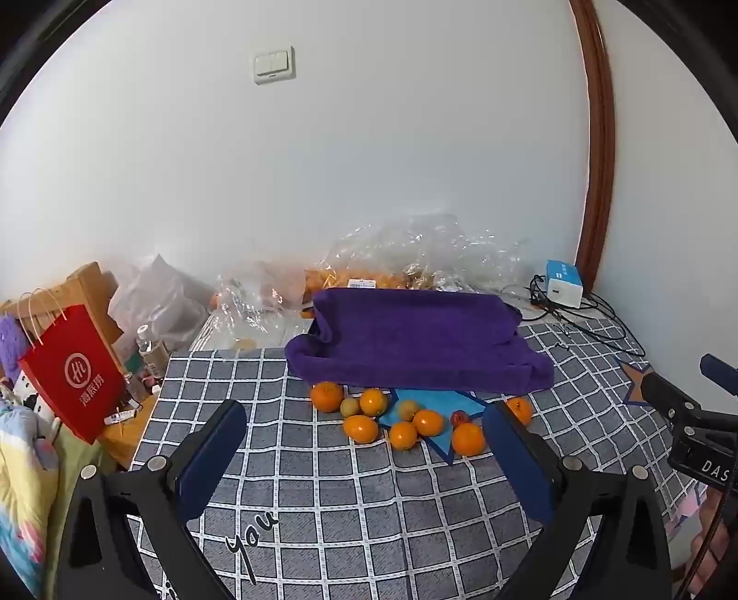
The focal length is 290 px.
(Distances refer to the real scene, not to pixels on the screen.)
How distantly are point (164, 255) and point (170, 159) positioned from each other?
0.26m

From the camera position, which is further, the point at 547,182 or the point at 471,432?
the point at 547,182

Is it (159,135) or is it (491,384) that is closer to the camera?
(491,384)

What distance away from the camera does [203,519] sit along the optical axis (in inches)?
7.41

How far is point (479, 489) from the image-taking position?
230mm

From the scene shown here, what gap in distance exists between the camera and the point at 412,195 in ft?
1.95

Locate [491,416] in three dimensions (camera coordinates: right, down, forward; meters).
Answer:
(0.048, 0.045, 0.097)

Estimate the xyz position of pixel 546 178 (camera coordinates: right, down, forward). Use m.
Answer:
(0.445, -0.314, 0.570)

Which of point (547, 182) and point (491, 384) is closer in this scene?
point (491, 384)

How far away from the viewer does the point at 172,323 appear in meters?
0.54

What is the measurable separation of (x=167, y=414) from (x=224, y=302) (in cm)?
22.5

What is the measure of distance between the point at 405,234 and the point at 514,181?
0.31 metres

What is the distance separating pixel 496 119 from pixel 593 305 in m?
0.51

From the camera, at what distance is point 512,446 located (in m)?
0.08

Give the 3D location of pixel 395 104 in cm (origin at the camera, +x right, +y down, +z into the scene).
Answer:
(5.7, -41.5, 49.9)

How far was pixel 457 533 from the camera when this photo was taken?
0.19 m

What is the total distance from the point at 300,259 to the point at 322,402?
0.41 metres

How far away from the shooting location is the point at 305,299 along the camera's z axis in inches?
21.66

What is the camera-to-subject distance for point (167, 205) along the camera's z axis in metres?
0.56

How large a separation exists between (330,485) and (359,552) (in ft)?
0.26

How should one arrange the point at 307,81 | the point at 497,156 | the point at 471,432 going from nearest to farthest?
the point at 471,432 < the point at 307,81 < the point at 497,156

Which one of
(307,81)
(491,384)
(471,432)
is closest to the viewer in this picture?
(471,432)

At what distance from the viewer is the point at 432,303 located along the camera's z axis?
525 mm
